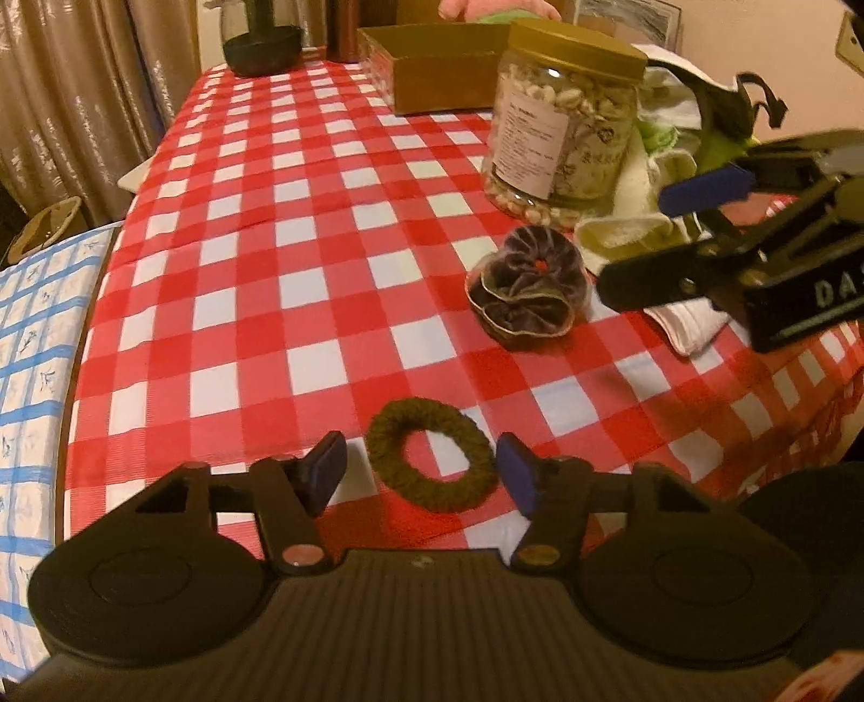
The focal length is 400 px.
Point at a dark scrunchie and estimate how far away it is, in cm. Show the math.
Position in the image: (400, 418)
Opposite edges: (379, 412), (486, 498)
Span in the image = sqrt((486 - 379)^2 + (498 - 412)^2) = 137 px
True span ≈ 5.7 cm
Distance from the camera = focal length * true span / span in the image = 400 * 5.7 / 137 = 16.6 cm
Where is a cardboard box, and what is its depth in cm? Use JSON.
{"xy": [421, 67], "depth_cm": 32.3}
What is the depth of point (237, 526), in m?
0.14
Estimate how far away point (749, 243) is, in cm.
7.6
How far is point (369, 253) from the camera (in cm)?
24.0
